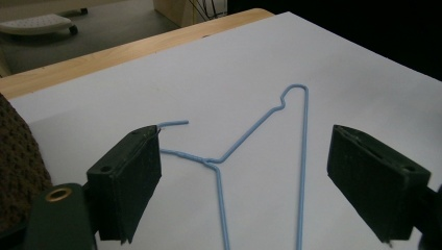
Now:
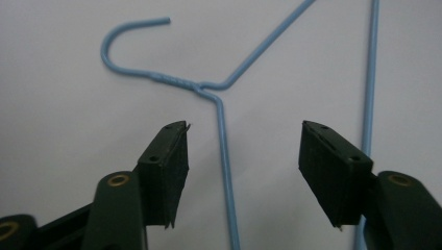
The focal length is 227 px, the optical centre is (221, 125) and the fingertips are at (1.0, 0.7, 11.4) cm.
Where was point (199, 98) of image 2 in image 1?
[206, 168]
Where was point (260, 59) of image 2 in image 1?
[241, 146]
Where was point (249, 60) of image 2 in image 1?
[235, 146]
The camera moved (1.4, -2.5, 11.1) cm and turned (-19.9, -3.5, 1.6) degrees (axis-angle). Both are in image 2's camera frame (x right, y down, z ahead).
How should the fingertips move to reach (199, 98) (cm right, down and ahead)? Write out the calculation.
Match in image 1: (206, 168)
Lens distortion: small
Corrected for the turn = (206, 168) rotated by (19.9, 3.5, -1.6) degrees = (220, 89)
Parallax in x = 220 - 199 = 21 px
Pixels from centre = 220 - 221 = -1 px
Depth = (focal length * move right - pixels from centre * move ahead) / parallax = (227 * 1.4 - (-1) * 11.1) / 21 = (317.8 - (-11.1)) / 21 = 328.9 / 21 = 15.7 cm
Right of the camera = (x - centre x) * depth / focal length = (199 - 221) * 15.7 / 227 = -1.5 cm
Down from the camera = (y - centre y) * depth / focal length = (98 - 125) * 15.7 / 227 = -1.9 cm
Offset = (right, down, depth) - fingertips = (-1.5, -1.9, 15.7) - (1.0, 0.7, 11.4) = (-2.5, -2.6, 4.3) cm
Between the fingers? no
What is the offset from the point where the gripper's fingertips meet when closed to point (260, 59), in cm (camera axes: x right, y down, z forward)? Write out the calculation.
Match in image 1: (241, 146)
Lens distortion: small
Corrected for the turn = (241, 146) rotated by (19.9, 3.5, -1.6) degrees = (255, 65)
Parallax in y = 65 - 59 = 6 px, too small to triangulate
Depth by eye ≈ 17.2 cm
Right of the camera = (x - centre x) * depth / focal length = (260 - 221) * 17.2 / 227 = 3.0 cm
Down from the camera = (y - centre y) * depth / focal length = (59 - 125) * 17.2 / 227 = -5.0 cm
Offset = (right, down, depth) - fingertips = (3.0, -5.0, 17.2) - (1.0, 0.7, 11.4) = (2.0, -5.7, 5.8) cm
Between the fingers? no
